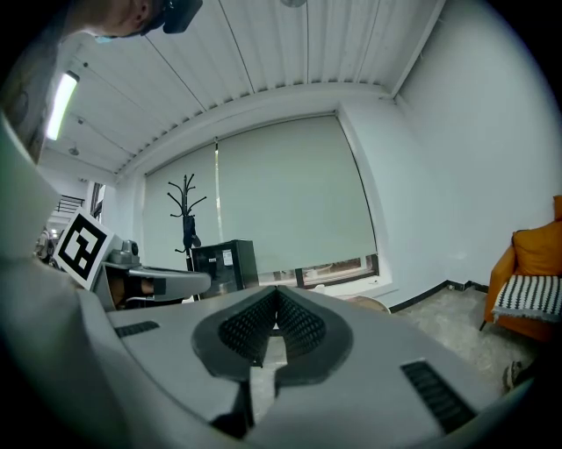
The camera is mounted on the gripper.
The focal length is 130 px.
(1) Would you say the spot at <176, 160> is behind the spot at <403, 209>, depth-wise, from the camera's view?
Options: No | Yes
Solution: Yes
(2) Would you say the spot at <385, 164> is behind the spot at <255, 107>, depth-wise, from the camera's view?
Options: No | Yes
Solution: No
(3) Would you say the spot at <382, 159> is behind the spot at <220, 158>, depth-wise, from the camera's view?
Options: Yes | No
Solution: No
